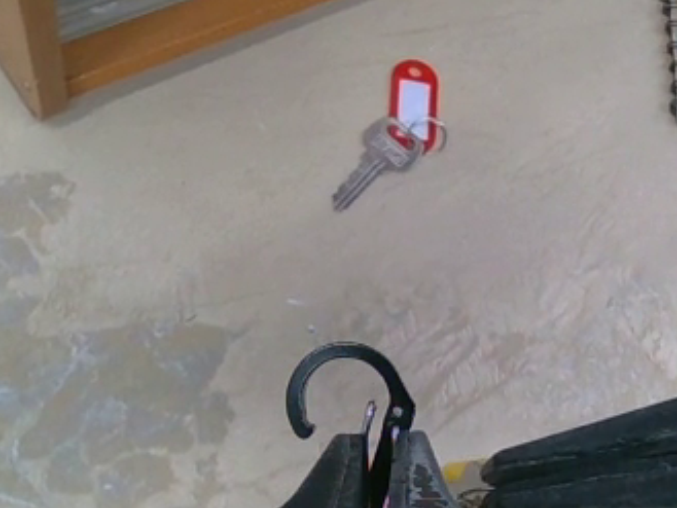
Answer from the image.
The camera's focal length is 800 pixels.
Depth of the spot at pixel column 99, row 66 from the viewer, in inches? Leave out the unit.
12.4

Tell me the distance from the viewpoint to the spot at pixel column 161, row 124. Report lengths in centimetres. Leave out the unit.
34.1

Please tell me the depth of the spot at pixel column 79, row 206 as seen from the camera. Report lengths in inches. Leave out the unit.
12.6

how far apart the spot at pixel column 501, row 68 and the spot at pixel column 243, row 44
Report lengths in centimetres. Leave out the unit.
12.4

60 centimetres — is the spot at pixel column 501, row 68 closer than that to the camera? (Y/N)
Y

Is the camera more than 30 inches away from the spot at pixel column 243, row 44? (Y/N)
N

